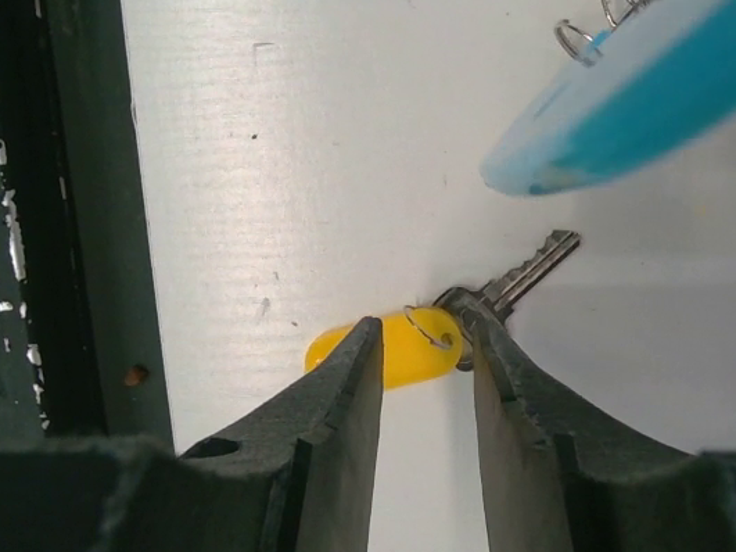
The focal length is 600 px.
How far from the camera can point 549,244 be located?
0.545 feet

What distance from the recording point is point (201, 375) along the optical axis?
197mm

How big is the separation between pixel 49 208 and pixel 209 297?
0.061 meters

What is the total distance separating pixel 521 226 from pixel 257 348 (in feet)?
0.294

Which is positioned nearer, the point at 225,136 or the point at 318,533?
the point at 318,533

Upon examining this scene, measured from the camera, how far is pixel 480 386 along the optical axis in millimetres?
123

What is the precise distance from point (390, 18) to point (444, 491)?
14.4 centimetres

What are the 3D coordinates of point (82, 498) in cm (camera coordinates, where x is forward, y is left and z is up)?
(3.4, 1.5, -1.2)

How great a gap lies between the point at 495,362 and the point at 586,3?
0.343ft

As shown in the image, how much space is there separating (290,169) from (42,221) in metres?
0.085

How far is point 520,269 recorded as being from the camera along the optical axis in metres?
0.170

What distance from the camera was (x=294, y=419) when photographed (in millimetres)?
86

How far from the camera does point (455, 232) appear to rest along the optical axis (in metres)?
0.171

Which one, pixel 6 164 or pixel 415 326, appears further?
pixel 6 164

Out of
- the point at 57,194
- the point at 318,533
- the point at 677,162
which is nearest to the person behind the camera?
the point at 318,533

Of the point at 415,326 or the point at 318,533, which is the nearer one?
the point at 318,533

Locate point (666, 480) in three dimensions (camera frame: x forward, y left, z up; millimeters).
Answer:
(36, -19, -13)

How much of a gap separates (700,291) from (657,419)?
4.1 cm

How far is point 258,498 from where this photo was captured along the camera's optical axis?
0.045 meters

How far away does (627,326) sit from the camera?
168 mm

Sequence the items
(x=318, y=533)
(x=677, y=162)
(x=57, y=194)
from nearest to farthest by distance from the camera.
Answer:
1. (x=318, y=533)
2. (x=677, y=162)
3. (x=57, y=194)

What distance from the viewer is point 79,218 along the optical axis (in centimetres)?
20.5

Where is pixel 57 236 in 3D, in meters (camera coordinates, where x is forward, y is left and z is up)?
(0.204, 0.099, 0.013)
